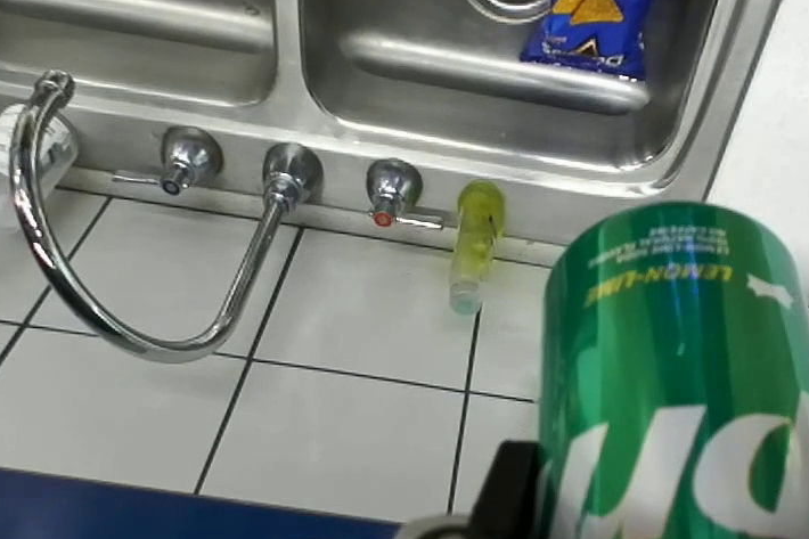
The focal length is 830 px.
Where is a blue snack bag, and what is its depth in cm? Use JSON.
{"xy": [589, 31], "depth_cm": 79.4}
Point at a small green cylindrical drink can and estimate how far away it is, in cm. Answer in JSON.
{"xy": [701, 536], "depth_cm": 12.2}
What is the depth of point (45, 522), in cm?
25.9
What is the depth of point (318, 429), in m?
0.730
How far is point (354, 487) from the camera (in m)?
0.696
